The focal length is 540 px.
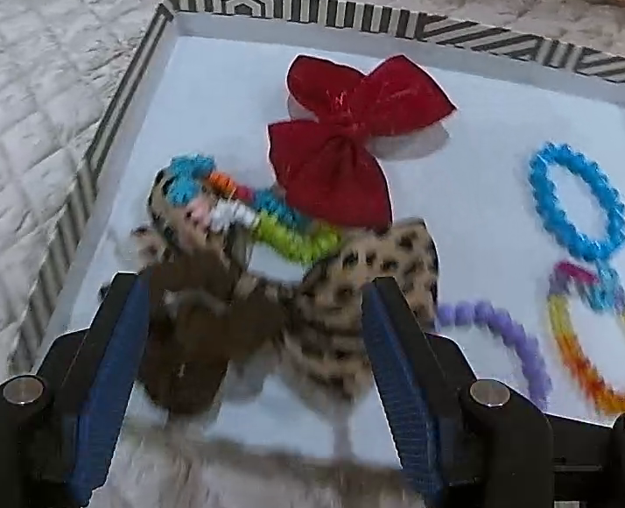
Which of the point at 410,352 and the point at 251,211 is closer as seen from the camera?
the point at 410,352

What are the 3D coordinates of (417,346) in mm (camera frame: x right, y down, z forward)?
(20, 17, 98)

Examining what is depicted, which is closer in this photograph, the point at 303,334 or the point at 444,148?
the point at 303,334

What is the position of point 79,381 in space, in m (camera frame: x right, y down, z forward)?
(-0.037, 0.022, 0.081)

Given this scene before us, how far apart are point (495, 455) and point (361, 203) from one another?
16.6 centimetres

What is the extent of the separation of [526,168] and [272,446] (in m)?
0.188

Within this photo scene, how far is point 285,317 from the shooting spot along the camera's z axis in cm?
19.6

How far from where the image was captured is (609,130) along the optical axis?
0.948 feet

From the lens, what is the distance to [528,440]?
7.3 cm

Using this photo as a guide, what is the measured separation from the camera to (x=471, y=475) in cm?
7.1

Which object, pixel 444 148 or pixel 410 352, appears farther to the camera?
pixel 444 148

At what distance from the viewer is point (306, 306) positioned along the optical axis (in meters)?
0.200

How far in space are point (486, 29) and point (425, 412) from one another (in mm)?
252

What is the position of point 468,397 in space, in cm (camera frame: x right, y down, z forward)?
(2.5, 2.4, 8.3)

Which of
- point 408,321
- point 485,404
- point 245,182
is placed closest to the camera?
point 485,404

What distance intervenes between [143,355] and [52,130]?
0.151 metres

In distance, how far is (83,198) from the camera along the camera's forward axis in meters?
0.219

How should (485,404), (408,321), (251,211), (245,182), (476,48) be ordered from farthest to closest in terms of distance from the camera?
(476,48), (245,182), (251,211), (408,321), (485,404)

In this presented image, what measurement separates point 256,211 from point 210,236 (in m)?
0.031

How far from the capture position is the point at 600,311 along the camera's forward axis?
0.778 feet

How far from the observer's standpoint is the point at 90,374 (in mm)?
82

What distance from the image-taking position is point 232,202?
0.229 m

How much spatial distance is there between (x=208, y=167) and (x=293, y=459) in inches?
5.14
